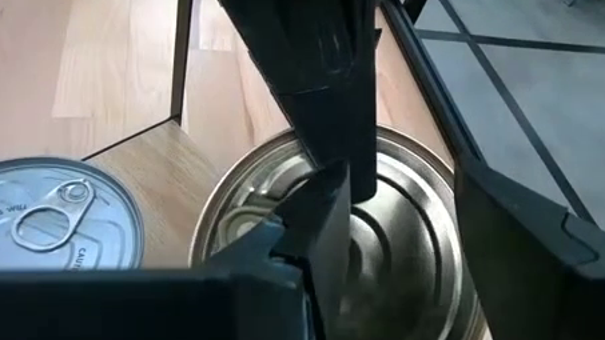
up/down in my cam frame to face the silver pull-tab lid at (68, 200)
=> down
Shift the hand to face the shiny silver lid at (32, 214): how much over and up or down (centimetres)?
=> left 14.4 and down 4.9
How far does the hand need to go straight ahead to be even with the silver pull-tab lid at (68, 200) (centimetres)? Leave out the unit.
=> 6.4
So is the silver pull-tab lid at (68, 200) left of the fingers, or right of them?
=> left
